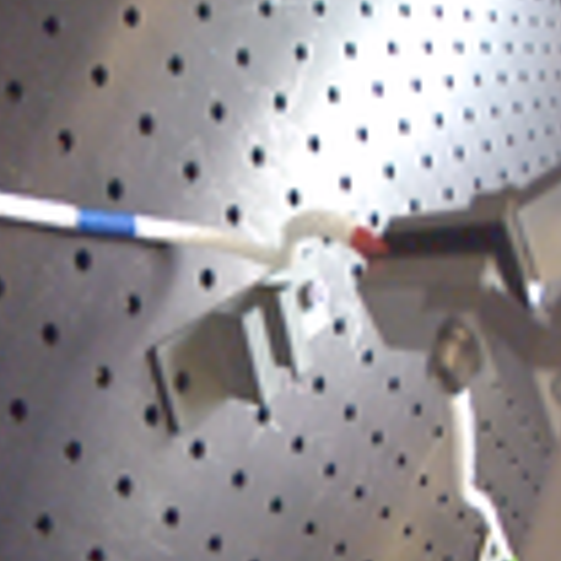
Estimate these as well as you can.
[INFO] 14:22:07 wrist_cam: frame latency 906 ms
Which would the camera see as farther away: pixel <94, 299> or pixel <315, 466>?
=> pixel <315, 466>
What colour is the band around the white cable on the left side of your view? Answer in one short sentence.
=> The band is blue.
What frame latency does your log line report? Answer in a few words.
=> 906 ms
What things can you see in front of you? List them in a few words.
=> Perforated metal surface, white cables, grey bracket, metal gripper
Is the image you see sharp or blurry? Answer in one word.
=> Blurry
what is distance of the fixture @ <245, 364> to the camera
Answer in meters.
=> approximately 0.223 metres
